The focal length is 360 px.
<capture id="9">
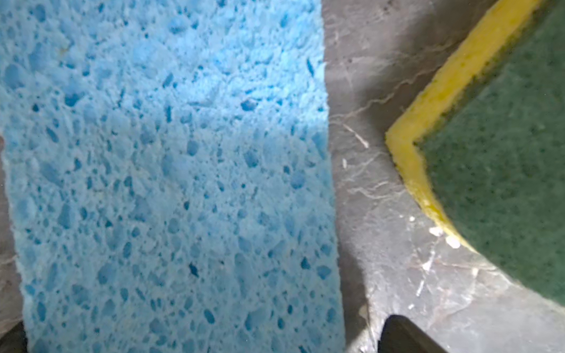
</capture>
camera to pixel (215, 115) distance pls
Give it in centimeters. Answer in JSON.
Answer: {"answer_cm": 8}
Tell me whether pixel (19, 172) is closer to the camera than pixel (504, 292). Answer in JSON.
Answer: {"answer": true}
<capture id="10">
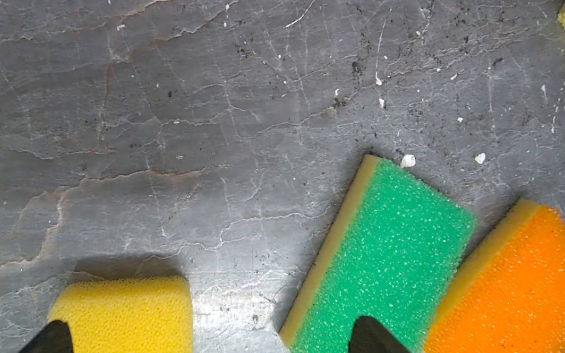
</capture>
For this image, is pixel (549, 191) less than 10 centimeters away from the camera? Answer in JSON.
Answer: {"answer": false}
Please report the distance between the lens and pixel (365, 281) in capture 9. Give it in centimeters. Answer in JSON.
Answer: {"answer_cm": 11}
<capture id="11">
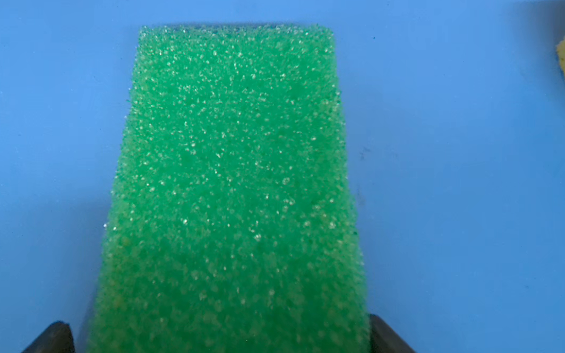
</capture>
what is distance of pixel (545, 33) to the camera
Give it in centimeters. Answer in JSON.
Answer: {"answer_cm": 16}
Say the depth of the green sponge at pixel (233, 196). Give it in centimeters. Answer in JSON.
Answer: {"answer_cm": 10}
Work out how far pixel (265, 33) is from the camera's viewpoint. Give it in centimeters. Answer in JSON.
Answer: {"answer_cm": 14}
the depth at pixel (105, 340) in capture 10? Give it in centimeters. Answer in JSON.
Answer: {"answer_cm": 17}
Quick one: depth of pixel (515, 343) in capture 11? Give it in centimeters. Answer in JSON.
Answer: {"answer_cm": 12}
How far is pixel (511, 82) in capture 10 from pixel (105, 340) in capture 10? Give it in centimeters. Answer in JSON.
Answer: {"answer_cm": 29}
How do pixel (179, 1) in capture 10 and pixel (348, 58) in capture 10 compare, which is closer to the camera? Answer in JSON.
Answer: {"answer": "pixel (179, 1) in capture 10"}
